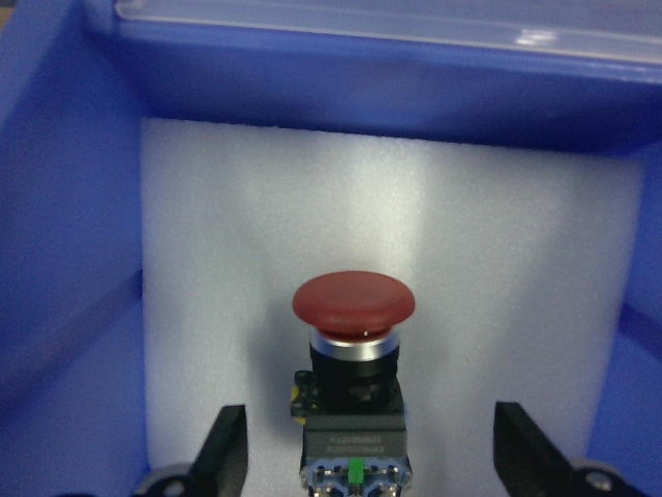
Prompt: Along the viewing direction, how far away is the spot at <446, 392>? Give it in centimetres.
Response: 18.2 cm

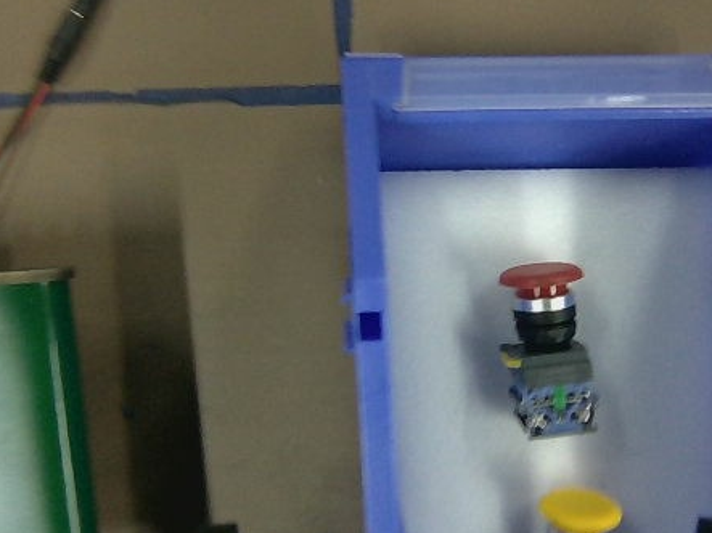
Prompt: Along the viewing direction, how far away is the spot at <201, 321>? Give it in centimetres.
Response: 39.1 cm

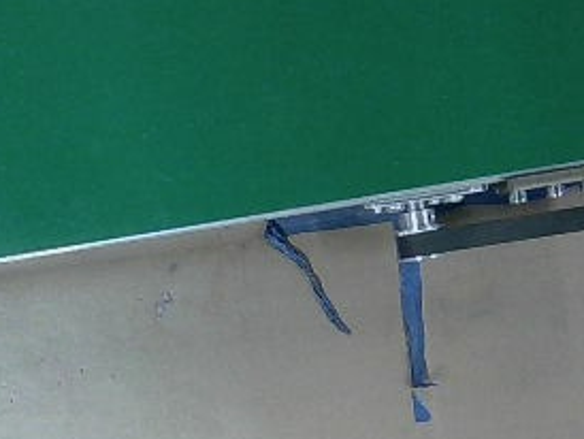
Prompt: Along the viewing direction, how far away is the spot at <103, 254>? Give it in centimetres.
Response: 47.1 cm

